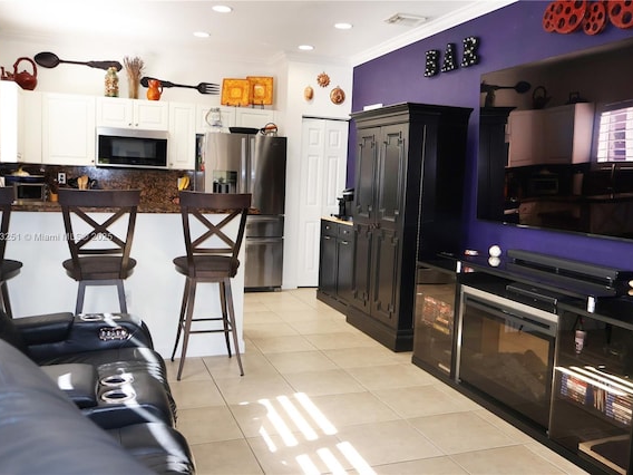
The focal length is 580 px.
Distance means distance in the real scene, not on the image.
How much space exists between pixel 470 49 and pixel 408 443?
3067 mm

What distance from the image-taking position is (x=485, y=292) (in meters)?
3.36

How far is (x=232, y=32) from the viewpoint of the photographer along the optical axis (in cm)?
579

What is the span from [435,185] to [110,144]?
370 cm

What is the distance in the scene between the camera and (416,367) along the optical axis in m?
4.13

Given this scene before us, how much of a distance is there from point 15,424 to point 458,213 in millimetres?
4126

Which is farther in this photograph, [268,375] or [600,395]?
[268,375]

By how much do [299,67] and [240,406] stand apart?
14.5 feet

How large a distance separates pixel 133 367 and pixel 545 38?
3266mm

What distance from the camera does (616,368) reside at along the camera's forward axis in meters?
2.52

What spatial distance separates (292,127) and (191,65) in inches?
56.7

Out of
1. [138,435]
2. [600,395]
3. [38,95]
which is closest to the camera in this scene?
[138,435]

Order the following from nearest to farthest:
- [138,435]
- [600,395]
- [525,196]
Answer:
[138,435] < [600,395] < [525,196]

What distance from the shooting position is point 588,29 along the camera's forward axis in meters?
3.44

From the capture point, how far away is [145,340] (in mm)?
2747

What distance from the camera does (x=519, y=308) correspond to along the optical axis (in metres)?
3.08

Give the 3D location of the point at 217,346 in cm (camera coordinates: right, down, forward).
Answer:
(-73, 80, 427)

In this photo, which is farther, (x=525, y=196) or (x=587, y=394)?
(x=525, y=196)

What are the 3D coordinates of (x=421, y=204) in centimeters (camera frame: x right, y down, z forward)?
(80, -25, 435)

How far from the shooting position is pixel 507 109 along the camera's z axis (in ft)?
12.6

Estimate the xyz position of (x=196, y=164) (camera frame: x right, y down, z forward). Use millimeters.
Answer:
(-1374, -838, 6642)

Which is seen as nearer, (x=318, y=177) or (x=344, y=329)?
(x=344, y=329)

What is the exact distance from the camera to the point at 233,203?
3609 millimetres
